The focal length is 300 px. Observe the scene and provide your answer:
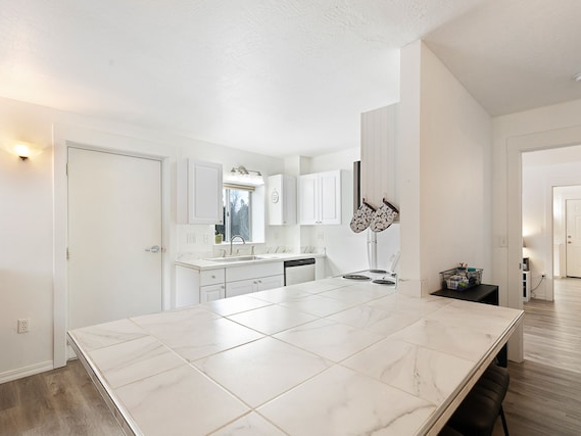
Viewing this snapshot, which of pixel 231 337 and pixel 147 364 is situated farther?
pixel 231 337

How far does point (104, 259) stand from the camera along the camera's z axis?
310cm

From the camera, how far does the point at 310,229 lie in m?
4.78

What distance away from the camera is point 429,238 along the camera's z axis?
1811 mm

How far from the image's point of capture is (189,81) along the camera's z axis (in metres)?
2.21

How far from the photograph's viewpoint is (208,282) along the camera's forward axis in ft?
10.4

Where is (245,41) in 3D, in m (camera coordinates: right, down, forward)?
(-0.26, -1.02, 1.74)

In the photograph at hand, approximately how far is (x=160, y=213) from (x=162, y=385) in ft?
9.93

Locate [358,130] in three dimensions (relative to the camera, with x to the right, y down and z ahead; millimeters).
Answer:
(776, -996, 3399)

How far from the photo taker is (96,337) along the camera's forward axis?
1.10 metres

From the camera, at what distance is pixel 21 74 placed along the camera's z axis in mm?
2090

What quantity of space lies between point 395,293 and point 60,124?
3.23 metres

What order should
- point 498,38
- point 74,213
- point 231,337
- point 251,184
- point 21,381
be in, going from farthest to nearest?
1. point 251,184
2. point 74,213
3. point 21,381
4. point 498,38
5. point 231,337

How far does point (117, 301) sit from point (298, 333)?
279cm

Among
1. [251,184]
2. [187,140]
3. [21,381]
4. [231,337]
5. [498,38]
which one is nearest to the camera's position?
[231,337]

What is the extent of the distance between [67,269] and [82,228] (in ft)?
1.34

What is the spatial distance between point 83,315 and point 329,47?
3.23 metres

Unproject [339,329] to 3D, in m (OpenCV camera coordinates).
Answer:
(0.19, 0.44, 1.19)

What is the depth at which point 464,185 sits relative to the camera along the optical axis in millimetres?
2296

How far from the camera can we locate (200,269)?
10.2 feet

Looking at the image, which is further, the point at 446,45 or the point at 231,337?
the point at 446,45

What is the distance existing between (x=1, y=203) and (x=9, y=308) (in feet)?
2.90

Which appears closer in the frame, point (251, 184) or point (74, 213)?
point (74, 213)
